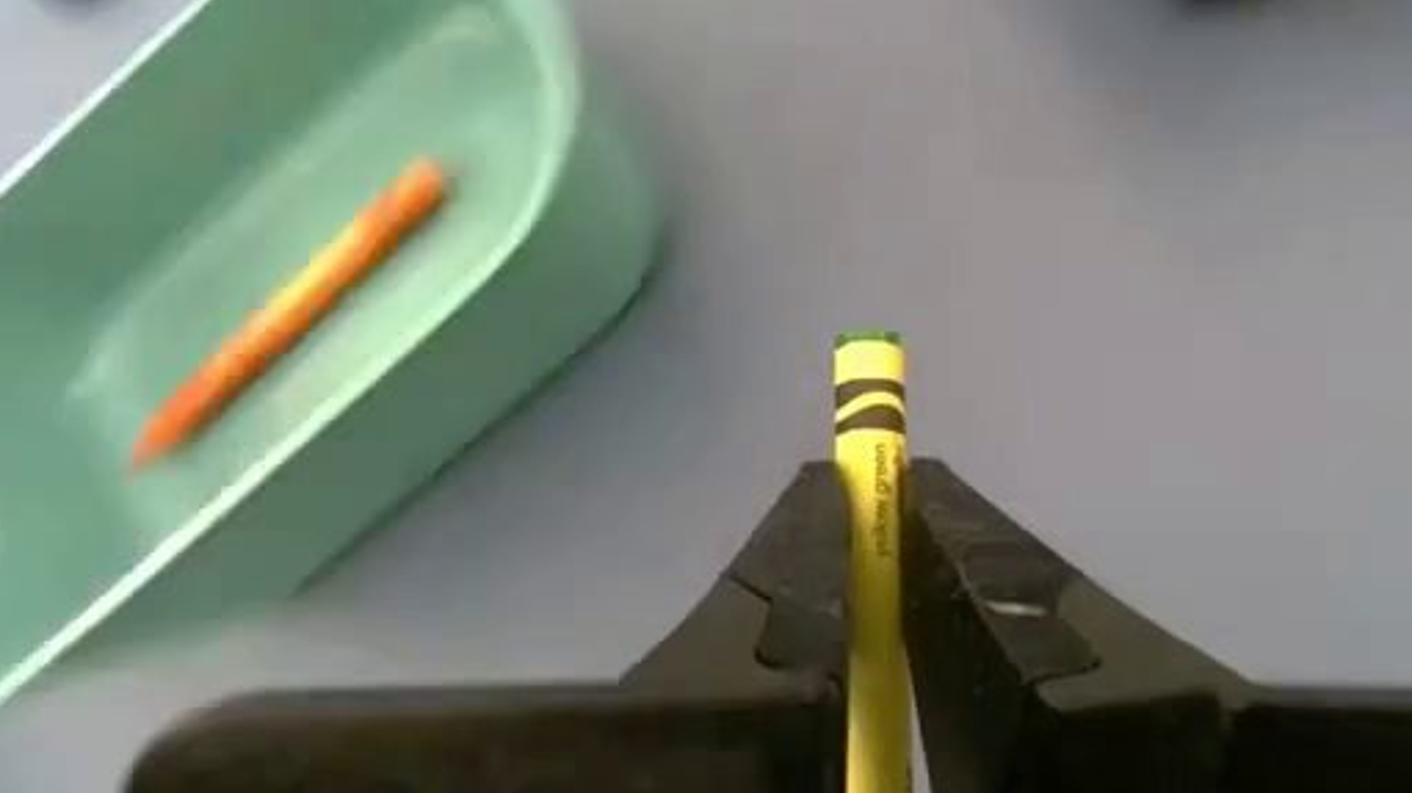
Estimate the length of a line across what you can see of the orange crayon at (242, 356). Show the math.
Real size ≈ 9.6 cm
Edges: (132, 461), (444, 167)
Size in the image = √((444 − 132)² + (461 − 167)²) = 429 px
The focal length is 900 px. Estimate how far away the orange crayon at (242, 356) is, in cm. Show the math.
Distance from the camera = focal length × real size ÷ size in the image = 900 × 9.6 ÷ 429 = 20.1 cm
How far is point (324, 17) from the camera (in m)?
0.185
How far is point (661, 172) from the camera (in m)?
0.186
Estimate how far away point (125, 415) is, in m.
0.199
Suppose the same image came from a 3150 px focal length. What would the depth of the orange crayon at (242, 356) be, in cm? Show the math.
Distance from the camera = focal length × real size ÷ size in the image = 3150 × 9.6 ÷ 429 = 70.5 cm
